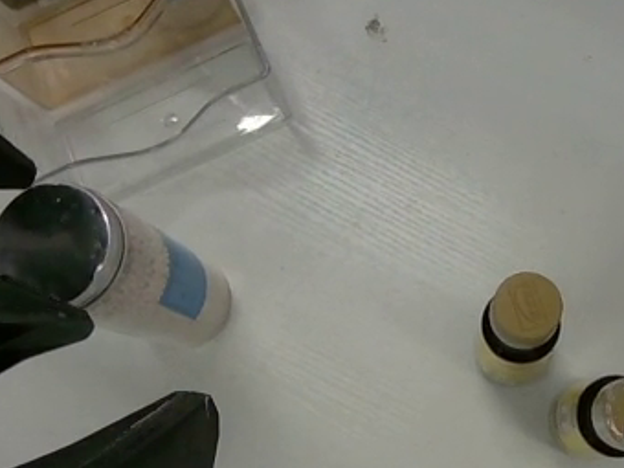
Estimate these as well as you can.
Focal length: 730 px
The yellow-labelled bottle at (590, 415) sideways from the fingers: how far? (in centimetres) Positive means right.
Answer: 7.3
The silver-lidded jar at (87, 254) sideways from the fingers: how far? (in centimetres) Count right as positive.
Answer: -14.2
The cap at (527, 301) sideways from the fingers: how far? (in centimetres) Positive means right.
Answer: 4.3
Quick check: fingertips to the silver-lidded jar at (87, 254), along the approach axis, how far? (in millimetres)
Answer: 136
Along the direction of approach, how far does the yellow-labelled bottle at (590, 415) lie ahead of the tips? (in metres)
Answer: 0.086
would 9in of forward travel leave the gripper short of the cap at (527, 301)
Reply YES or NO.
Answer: NO
